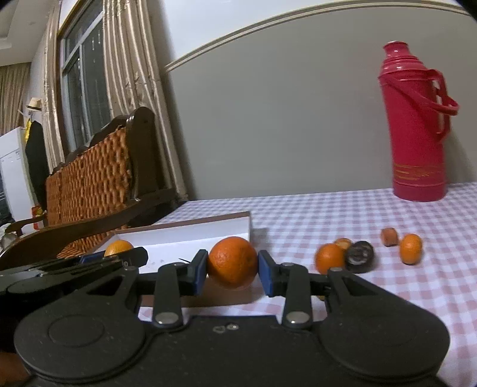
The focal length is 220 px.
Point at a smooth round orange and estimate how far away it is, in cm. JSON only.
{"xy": [232, 262], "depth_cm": 12.4}
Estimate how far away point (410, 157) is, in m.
0.347
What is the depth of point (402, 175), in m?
0.381
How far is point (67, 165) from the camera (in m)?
1.114
